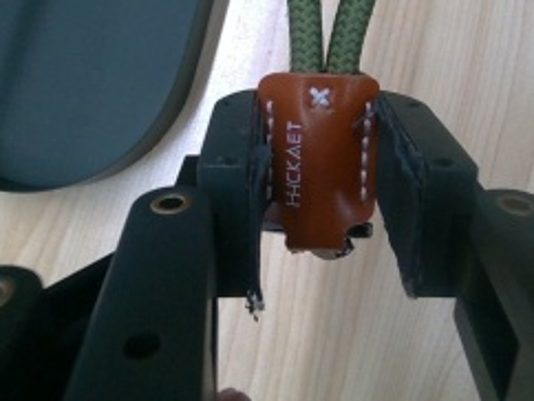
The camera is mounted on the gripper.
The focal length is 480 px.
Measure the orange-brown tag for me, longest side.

about 3.5cm

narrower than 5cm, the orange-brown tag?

yes

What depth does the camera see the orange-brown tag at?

about 9.4cm

